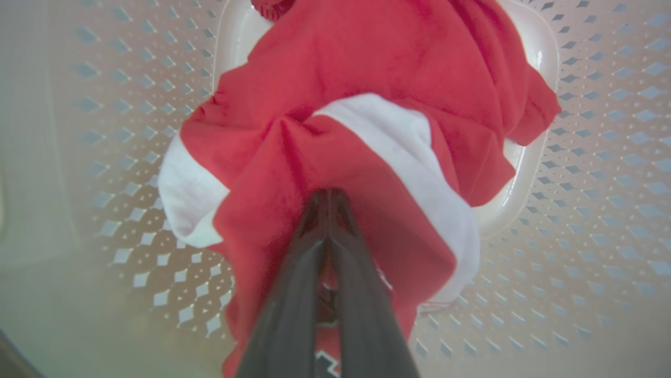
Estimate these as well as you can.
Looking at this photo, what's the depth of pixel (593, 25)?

15.2 cm

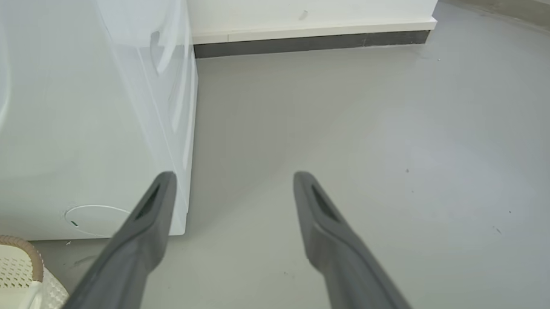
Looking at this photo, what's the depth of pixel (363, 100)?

78.5 cm

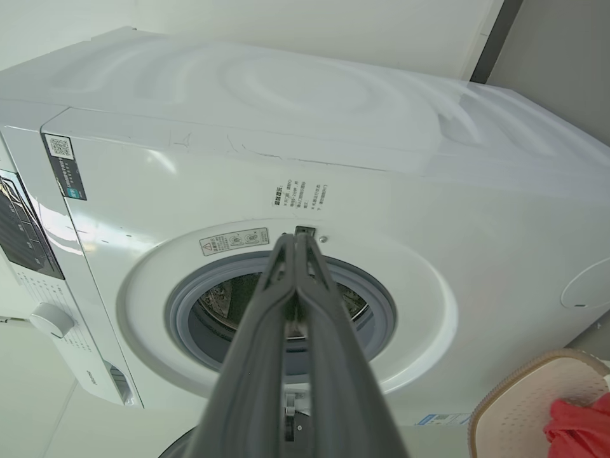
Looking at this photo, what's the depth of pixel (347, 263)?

38.6 cm

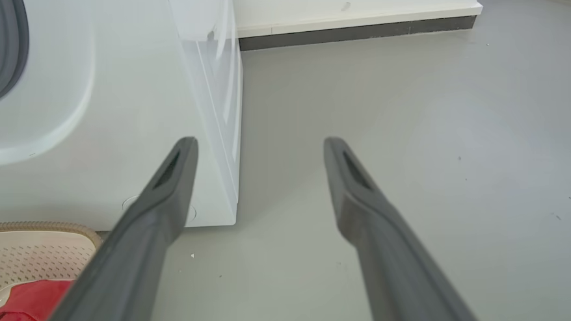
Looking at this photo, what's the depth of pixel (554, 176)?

62.6 cm

